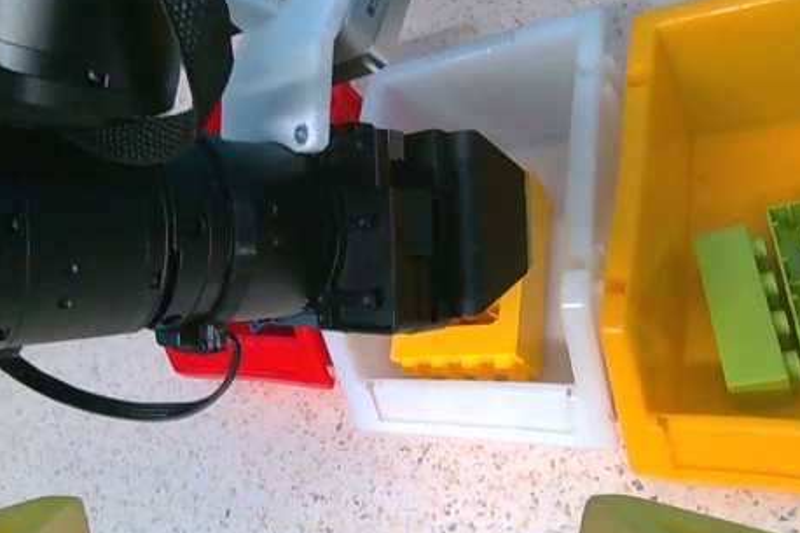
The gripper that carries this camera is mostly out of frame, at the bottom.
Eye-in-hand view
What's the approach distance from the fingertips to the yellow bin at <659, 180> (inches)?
7.4 inches
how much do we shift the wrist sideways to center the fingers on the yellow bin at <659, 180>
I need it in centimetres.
right: 13.0 centimetres
